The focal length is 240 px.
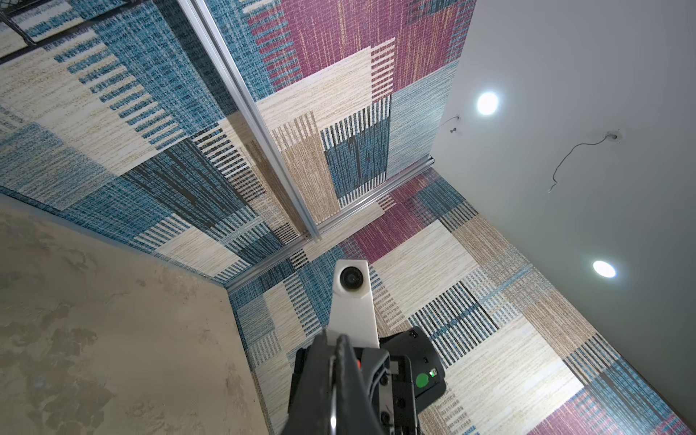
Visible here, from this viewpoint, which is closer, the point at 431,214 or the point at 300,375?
the point at 300,375

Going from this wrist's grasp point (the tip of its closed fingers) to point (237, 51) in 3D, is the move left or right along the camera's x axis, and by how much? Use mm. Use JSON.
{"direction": "left", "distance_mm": 161}

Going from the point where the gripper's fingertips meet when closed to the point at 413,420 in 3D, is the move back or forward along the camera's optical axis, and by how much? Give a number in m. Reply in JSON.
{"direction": "forward", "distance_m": 0.100}

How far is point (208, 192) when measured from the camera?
1.955 ft

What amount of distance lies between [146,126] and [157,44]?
0.134 meters

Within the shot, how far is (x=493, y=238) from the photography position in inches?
33.48

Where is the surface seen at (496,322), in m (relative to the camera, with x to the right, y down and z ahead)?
(0.494, 0.321, 0.741)

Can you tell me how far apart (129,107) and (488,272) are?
1.002m

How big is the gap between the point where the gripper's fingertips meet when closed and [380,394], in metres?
0.124

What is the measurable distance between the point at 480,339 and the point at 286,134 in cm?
78.1

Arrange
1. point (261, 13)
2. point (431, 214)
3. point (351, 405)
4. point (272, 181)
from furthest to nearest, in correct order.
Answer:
1. point (431, 214)
2. point (272, 181)
3. point (261, 13)
4. point (351, 405)

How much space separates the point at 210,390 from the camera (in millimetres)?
552

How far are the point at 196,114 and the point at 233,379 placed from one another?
2.042 ft

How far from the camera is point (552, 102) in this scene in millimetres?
591

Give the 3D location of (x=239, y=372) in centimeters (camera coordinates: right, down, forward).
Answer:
(-27.1, 43.2, 69.6)

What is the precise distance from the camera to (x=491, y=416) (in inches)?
25.79

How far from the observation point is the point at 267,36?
41.5 cm

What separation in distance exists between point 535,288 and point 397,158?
58.6 centimetres

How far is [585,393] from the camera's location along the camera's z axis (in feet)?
2.110

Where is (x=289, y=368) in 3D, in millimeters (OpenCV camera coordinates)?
(-145, 483, 795)

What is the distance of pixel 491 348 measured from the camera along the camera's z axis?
2.352ft

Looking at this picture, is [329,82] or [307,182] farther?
[307,182]

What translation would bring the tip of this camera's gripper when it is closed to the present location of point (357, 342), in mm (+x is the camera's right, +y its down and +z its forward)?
(22, 61, 126)

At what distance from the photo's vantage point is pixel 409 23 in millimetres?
522

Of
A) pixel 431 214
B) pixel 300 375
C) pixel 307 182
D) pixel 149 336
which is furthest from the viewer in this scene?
pixel 431 214

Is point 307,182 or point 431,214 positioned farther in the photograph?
point 431,214

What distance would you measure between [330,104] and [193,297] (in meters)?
0.602
